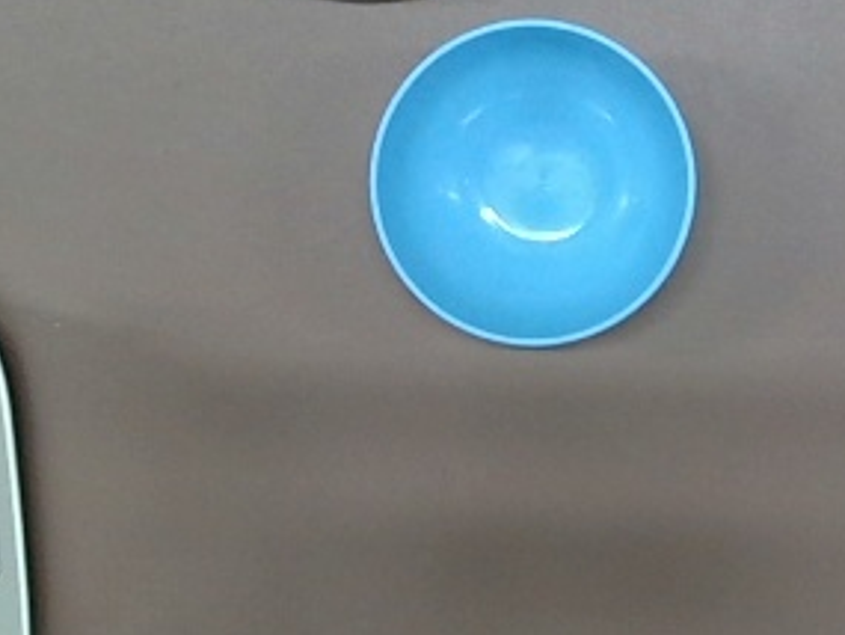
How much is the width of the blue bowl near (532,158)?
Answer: Approximately 13.6cm
